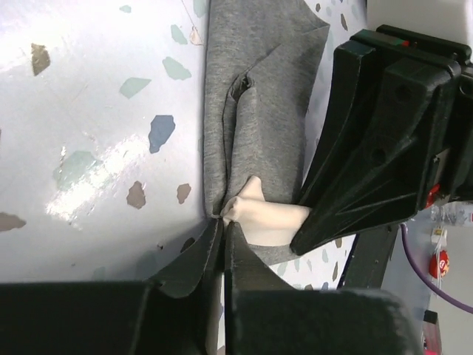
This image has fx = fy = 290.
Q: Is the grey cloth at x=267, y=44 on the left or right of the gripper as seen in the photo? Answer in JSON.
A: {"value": "right"}
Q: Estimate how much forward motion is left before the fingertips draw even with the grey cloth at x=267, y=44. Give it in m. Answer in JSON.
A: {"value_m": 0.101}
